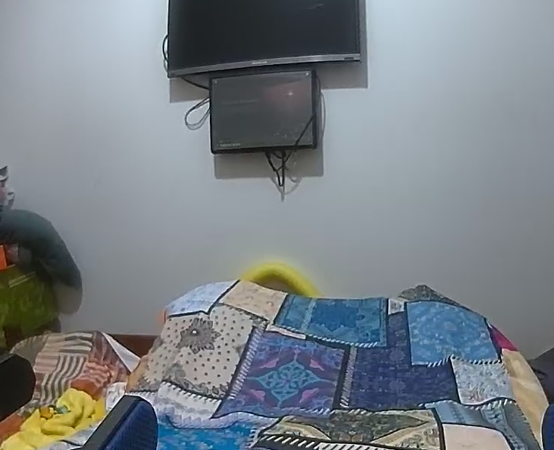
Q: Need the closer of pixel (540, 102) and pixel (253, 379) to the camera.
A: pixel (253, 379)
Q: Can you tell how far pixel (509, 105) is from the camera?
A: approx. 1.51 m
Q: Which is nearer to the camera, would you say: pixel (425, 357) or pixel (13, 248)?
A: pixel (425, 357)
